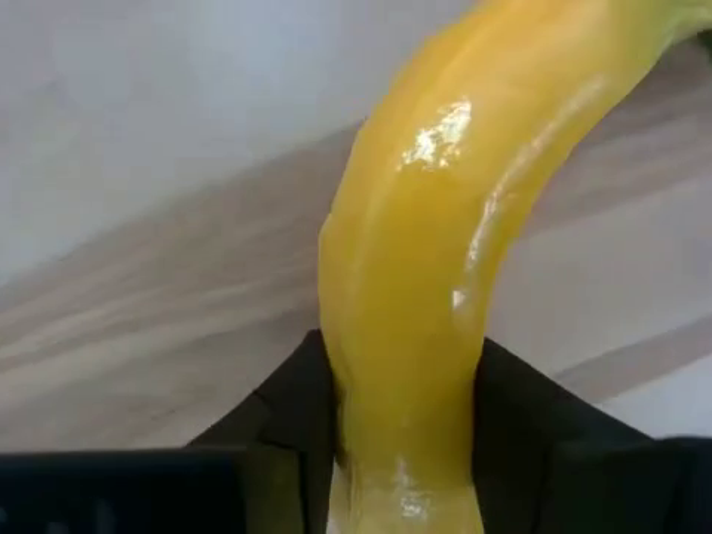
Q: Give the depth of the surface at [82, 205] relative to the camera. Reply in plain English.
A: The distance from the camera to the surface at [82, 205] is 13.6 cm.
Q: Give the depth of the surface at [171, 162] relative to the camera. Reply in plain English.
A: The distance from the camera to the surface at [171, 162] is 13.6 cm.
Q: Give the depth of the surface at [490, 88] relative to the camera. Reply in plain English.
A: The distance from the camera to the surface at [490, 88] is 8.1 cm.
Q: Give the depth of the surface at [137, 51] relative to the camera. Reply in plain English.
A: The distance from the camera to the surface at [137, 51] is 13.1 cm.
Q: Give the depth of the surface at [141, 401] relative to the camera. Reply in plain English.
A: The distance from the camera to the surface at [141, 401] is 14.7 cm.
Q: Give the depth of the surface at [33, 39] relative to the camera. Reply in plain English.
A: The distance from the camera to the surface at [33, 39] is 12.6 cm.
